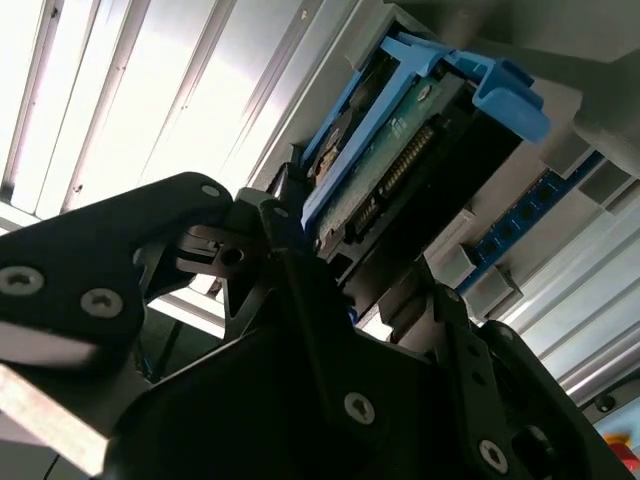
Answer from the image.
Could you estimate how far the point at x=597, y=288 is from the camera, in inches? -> 12.4 in.
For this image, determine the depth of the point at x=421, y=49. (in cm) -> Close to 12.4 cm.
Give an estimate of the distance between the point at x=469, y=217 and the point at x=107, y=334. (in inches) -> Close to 9.6 in.
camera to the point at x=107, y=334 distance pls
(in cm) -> Its depth is about 6.0 cm.
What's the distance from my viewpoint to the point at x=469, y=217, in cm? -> It's about 26.3 cm away.
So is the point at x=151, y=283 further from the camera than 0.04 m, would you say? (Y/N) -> Y.
